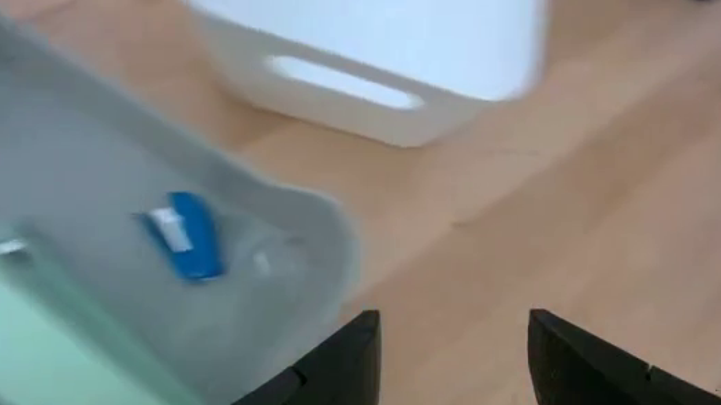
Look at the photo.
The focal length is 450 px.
Along the approach axis, how far is the blue stapler at 186,243 ahead of the jaws (inches)?
Answer: Approximately 3 inches.
Lateral shift needed to align the end effector with the blue stapler at 186,243 (inches)?
Answer: Something like 4 inches to the left.
